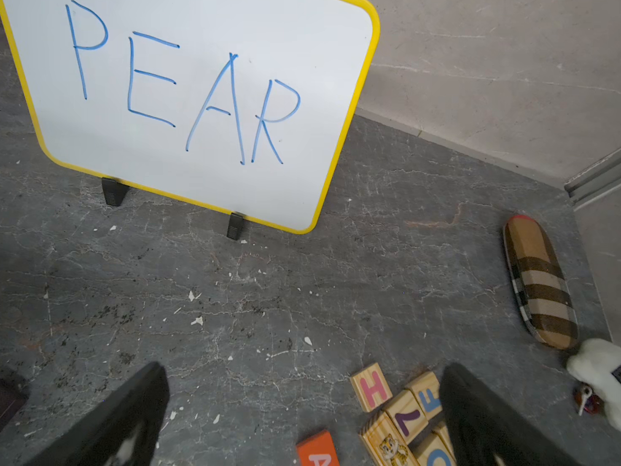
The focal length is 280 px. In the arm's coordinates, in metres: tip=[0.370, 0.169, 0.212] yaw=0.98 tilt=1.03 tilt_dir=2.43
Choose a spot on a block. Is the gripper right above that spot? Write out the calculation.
Block: pixel (316, 448)
Where the gripper would land: (265, 392)
Gap right in the image ~ 0.046 m
Gap up in the image ~ -0.039 m
Image right, in the arm's axes = (cos(yaw), sin(yaw)) = (cos(0.98), sin(0.98)) = (0.557, 0.830)
Image up, in the arm's axes = (-sin(yaw), cos(yaw)) = (-0.830, 0.557)
Move = gap right * image right + gap up * image up = 0.046 * (0.557, 0.830) + (-0.039) * (-0.830, 0.557) = (0.058, 0.016) m
Goal = tip + move = (0.370, 0.169) + (0.058, 0.016) = (0.428, 0.185) m
Length of the move = sqrt(0.058**2 + 0.016**2) = 0.060 m
Lined up (within 0.02 m)? 0.060 >= 0.02, so no
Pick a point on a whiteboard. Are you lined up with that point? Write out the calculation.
Whiteboard: pixel (182, 91)
Where the gripper would land: (265, 392)
Gap right in the image ~ -0.103 m
Gap up in the image ~ 0.209 m
Image right, in the arm's axes = (cos(yaw), sin(yaw)) = (cos(0.98), sin(0.98)) = (0.557, 0.830)
Image up, in the arm's axes = (-sin(yaw), cos(yaw)) = (-0.830, 0.557)
Move = gap right * image right + gap up * image up = -0.103 * (0.557, 0.830) + 0.209 * (-0.830, 0.557) = (-0.231, 0.031) m
Goal = tip + move = (0.370, 0.169) + (-0.231, 0.031) = (0.139, 0.200) m
Length of the move = sqrt((-0.231)**2 + 0.031**2) = 0.233 m
Lined up (within 0.02 m)? 0.233 >= 0.02, so no
